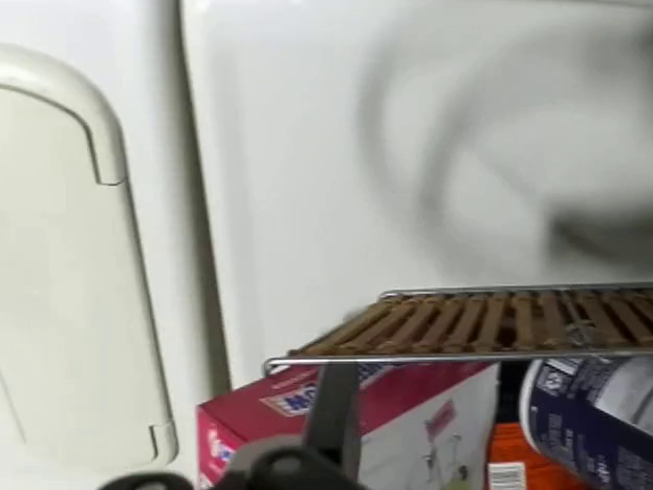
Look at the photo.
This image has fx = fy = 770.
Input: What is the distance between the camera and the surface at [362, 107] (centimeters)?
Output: 40 centimeters.
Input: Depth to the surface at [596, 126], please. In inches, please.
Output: 15 inches or so.
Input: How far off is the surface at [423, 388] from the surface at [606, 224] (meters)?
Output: About 0.15 meters, straight-line.
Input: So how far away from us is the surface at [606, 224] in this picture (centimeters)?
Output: Around 42 centimeters.
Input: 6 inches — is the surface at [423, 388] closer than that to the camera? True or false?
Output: false
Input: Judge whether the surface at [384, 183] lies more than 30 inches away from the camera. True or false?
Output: false
